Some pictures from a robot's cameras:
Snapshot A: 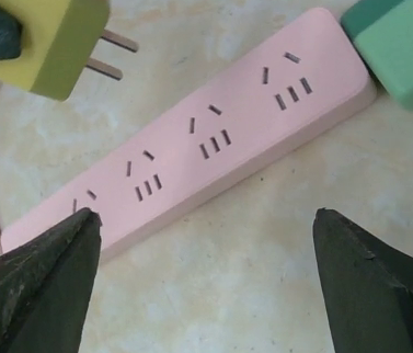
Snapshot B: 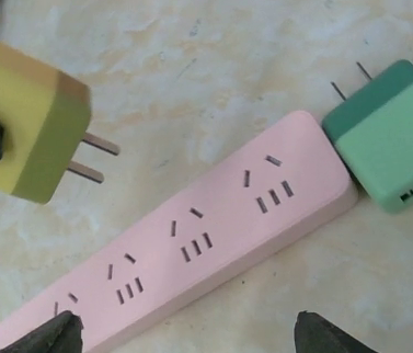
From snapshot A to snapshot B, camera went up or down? up
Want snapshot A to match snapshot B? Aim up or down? up
